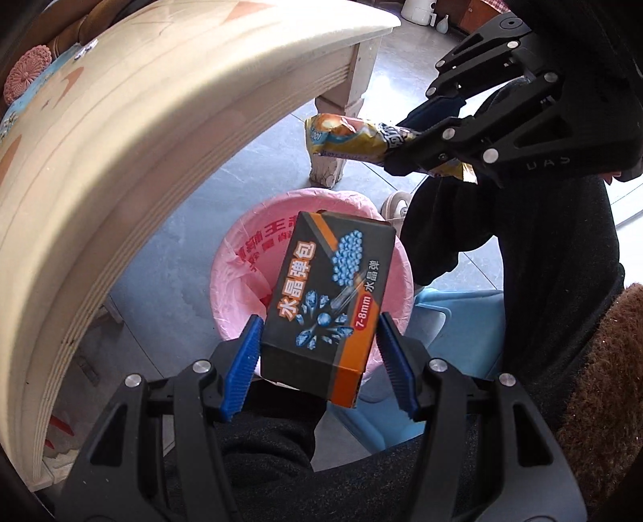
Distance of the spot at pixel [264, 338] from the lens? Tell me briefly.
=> It's about 4.3 inches away.
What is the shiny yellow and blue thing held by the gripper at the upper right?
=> It looks like a crinkly plastic snack packet.
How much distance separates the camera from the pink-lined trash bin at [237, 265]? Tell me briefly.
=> Approximately 13.1 inches.
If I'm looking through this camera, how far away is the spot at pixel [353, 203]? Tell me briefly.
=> 12.8 inches from the camera.
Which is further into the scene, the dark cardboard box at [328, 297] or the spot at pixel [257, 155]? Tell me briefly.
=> It would be the spot at pixel [257, 155].
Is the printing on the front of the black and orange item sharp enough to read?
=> Yes, the large printing on its front is clear and readable.
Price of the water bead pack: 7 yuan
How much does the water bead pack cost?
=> 7 yuan
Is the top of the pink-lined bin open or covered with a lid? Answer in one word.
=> Open
